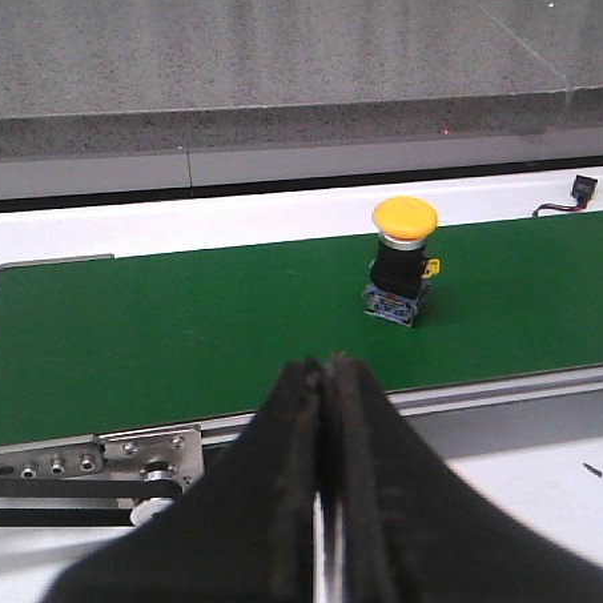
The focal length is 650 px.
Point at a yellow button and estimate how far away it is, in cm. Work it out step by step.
Pixel: (402, 217)
Edge pixels: (373, 218), (437, 218)
Size in the image = 437 - 373 = 64 px
Real size ≈ 3.7 cm
Distance = focal length × real size / size in the image = 650 × 3.7 / 64 = 37.6 cm
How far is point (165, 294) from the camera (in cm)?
42.4
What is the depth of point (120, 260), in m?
0.450
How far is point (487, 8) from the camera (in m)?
0.829
